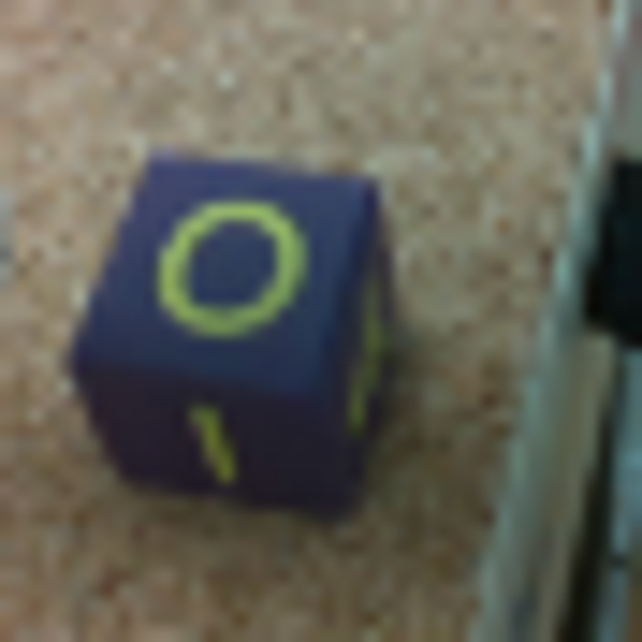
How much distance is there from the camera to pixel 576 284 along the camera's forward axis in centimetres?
27.3

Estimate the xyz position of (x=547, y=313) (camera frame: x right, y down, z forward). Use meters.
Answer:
(0.035, -0.001, 0.236)

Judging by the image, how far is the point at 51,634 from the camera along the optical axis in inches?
8.46

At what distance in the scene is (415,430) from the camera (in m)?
0.226

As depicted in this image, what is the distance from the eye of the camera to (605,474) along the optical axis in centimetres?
56.0

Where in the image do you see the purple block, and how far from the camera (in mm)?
(226, 342), 196 mm

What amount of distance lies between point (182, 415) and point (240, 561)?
0.027 meters

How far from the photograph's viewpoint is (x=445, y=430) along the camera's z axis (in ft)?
0.739

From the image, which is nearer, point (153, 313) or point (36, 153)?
point (153, 313)

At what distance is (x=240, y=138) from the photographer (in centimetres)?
25.9

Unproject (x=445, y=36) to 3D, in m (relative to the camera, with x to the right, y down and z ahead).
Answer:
(0.022, -0.050, 0.267)

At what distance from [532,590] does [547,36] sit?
11.6cm

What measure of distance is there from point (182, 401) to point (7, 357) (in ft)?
0.166

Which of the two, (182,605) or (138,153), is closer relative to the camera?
(182,605)

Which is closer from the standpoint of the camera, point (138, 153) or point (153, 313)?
point (153, 313)

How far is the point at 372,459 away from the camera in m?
0.224

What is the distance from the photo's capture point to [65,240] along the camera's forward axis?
25.1 centimetres

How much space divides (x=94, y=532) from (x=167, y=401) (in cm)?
3.2
